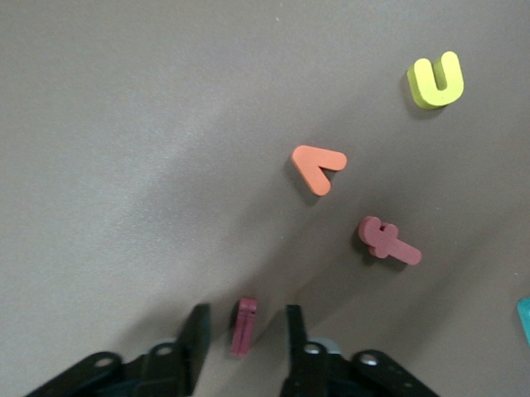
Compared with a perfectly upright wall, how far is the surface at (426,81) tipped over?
About 88 deg
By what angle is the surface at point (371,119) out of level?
About 0 deg
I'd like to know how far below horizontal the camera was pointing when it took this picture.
About 85 deg
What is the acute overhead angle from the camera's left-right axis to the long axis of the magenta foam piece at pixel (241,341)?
About 80 deg
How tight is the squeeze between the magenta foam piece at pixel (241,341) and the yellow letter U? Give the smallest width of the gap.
About 12.2 cm
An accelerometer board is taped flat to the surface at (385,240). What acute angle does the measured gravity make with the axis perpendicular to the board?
About 1 deg
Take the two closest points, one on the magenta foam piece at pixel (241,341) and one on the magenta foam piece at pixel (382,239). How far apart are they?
About 5.8 cm
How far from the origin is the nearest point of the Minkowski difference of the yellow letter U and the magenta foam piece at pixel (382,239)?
About 5.8 cm
